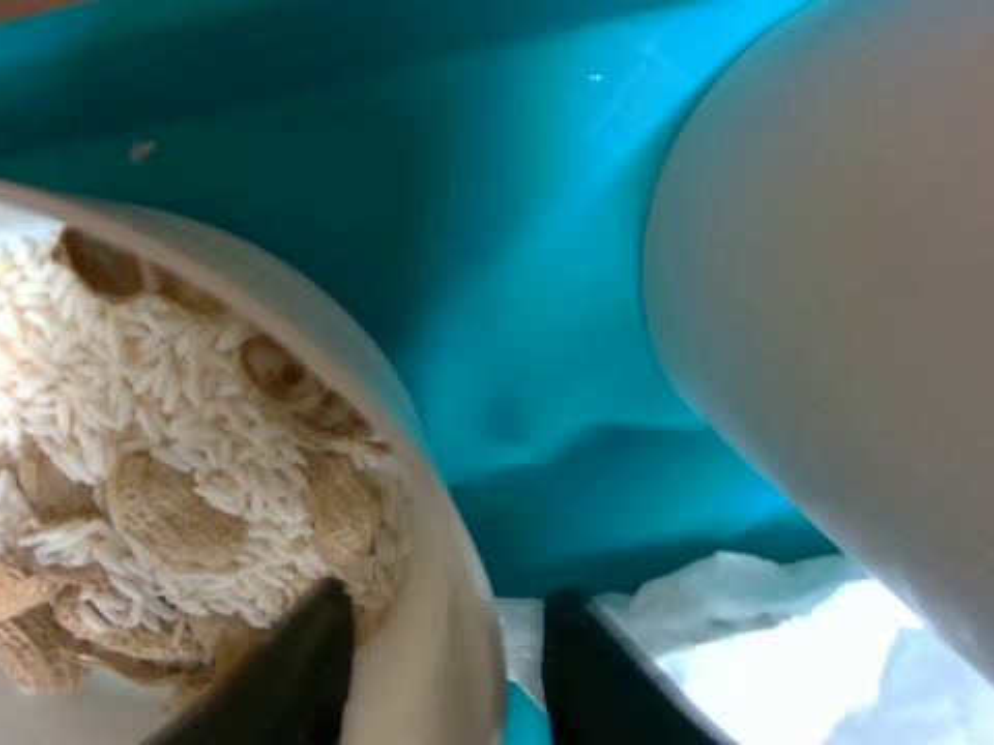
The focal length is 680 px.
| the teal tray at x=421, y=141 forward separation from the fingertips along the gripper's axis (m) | 0.032 |
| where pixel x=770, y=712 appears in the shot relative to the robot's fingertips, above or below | below |
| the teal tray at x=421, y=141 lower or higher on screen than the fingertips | higher |
